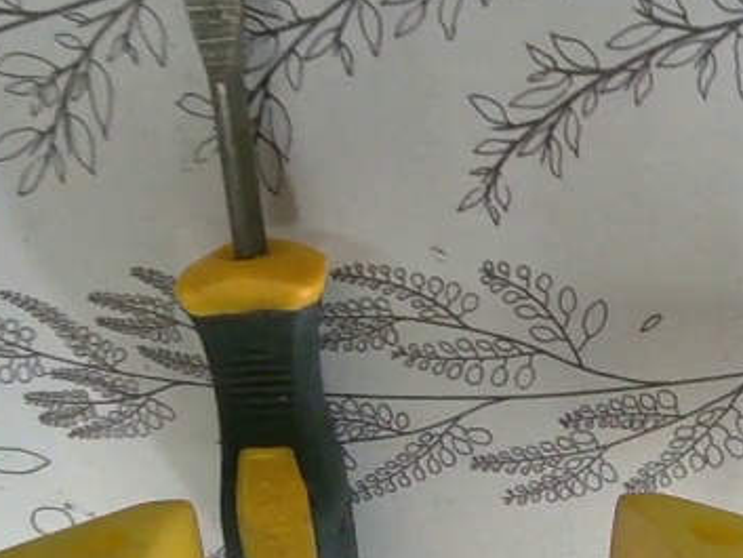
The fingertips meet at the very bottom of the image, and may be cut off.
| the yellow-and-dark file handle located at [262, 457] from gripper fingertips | 20 mm |
